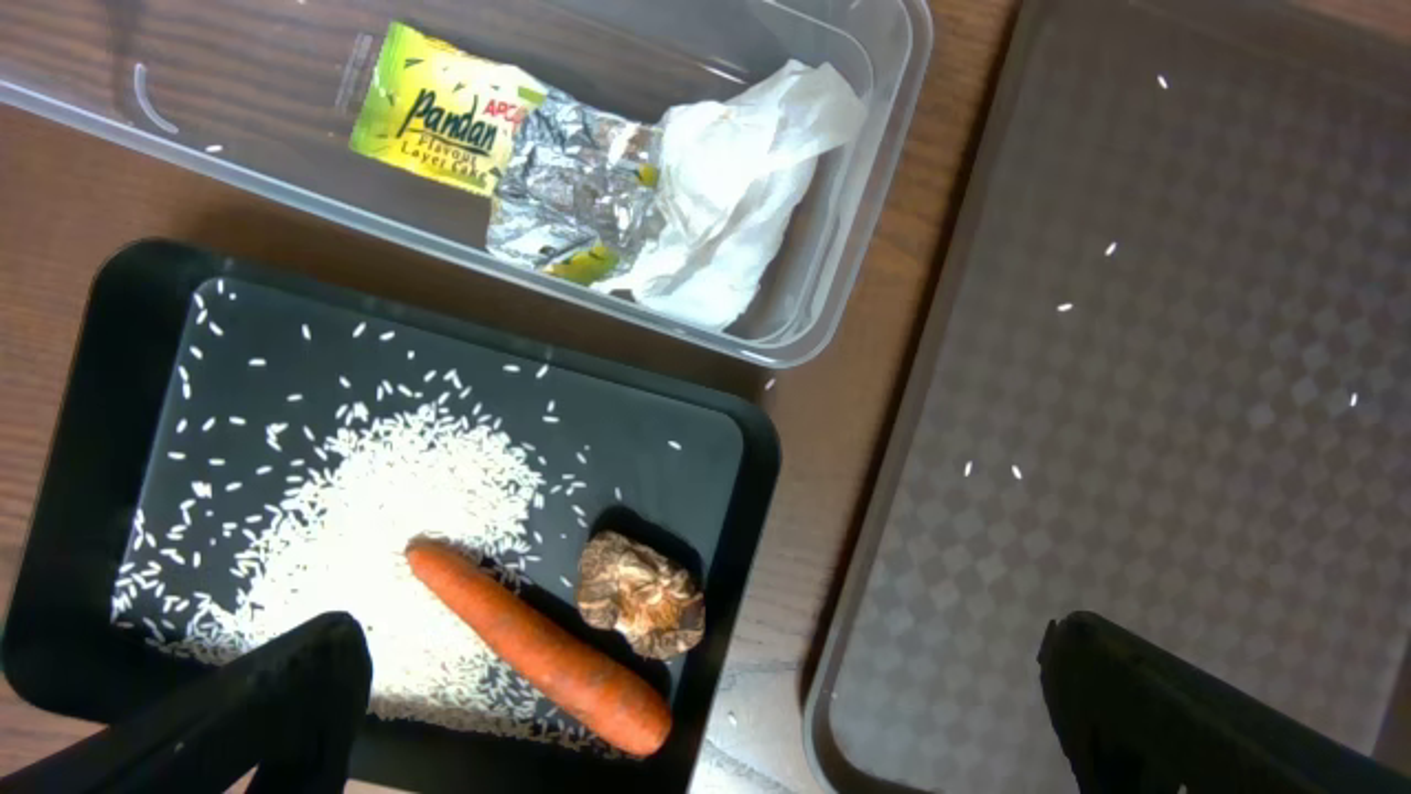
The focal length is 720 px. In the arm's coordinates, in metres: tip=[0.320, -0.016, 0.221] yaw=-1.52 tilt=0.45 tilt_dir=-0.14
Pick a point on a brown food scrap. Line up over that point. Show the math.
Brown food scrap: pixel (640, 594)
Spot straight below the gripper: (663, 464)
Gap right in the picture: about -0.011 m
Gap up in the picture: about -0.054 m
Picture right, in the arm's axes = (cos(yaw), sin(yaw)) = (cos(-1.52), sin(-1.52)) = (0.051, -0.999)
Picture up, in the arm's axes = (-sin(yaw), cos(yaw)) = (0.999, 0.051)
Move = gap right * picture right + gap up * picture up = -0.011 * (0.051, -0.999) + (-0.054) * (0.999, 0.051) = (-0.055, 0.008) m
Goal = tip + move = (0.320, -0.016) + (-0.055, 0.008) = (0.265, -0.008) m
Length of the move = sqrt((-0.055)^2 + 0.008^2) = 0.056 m
Lined up before the move (within 0.02 m)? 0.056 >= 0.02, so no
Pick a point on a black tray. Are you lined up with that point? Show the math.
Black tray: pixel (84, 671)
Spot straight below the gripper: (663, 464)
Gap right in the picture: about -0.239 m
Gap up in the picture: about -0.084 m
Picture right, in the arm's axes = (cos(yaw), sin(yaw)) = (cos(-1.52), sin(-1.52)) = (0.051, -0.999)
Picture up, in the arm's axes = (-sin(yaw), cos(yaw)) = (0.999, 0.051)
Move = gap right * picture right + gap up * picture up = -0.239 * (0.051, -0.999) + (-0.084) * (0.999, 0.051) = (-0.096, 0.234) m
Goal = tip + move = (0.320, -0.016) + (-0.096, 0.234) = (0.224, 0.218) m
Length of the move = sqrt((-0.096)^2 + 0.234^2) = 0.253 m
Lined up (within 0.02 m)? 0.253 >= 0.02, so no
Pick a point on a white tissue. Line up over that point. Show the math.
White tissue: pixel (741, 144)
Spot straight below the gripper: (663, 464)
Gap right in the picture: about 0.029 m
Gap up in the picture: about 0.131 m
Picture right, in the arm's axes = (cos(yaw), sin(yaw)) = (cos(-1.52), sin(-1.52)) = (0.051, -0.999)
Picture up, in the arm's axes = (-sin(yaw), cos(yaw)) = (0.999, 0.051)
Move = gap right * picture right + gap up * picture up = 0.029 * (0.051, -0.999) + 0.131 * (0.999, 0.051) = (0.132, -0.022) m
Goal = tip + move = (0.320, -0.016) + (0.132, -0.022) = (0.452, -0.038) m
Length of the move = sqrt(0.132^2 + (-0.022)^2) = 0.134 m
Lined up before the move (within 0.02 m)? 0.134 >= 0.02, so no
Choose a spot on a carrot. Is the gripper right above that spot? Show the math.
Carrot: pixel (580, 680)
Spot straight below the gripper: (663, 464)
Gap right in the picture: about -0.036 m
Gap up in the picture: about -0.088 m
Picture right, in the arm's axes = (cos(yaw), sin(yaw)) = (cos(-1.52), sin(-1.52)) = (0.051, -0.999)
Picture up, in the arm's axes = (-sin(yaw), cos(yaw)) = (0.999, 0.051)
Move = gap right * picture right + gap up * picture up = -0.036 * (0.051, -0.999) + (-0.088) * (0.999, 0.051) = (-0.090, 0.031) m
Goal = tip + move = (0.320, -0.016) + (-0.090, 0.031) = (0.230, 0.015) m
Length of the move = sqrt((-0.090)^2 + 0.031^2) = 0.095 m
Lined up (within 0.02 m)? 0.095 >= 0.02, so no
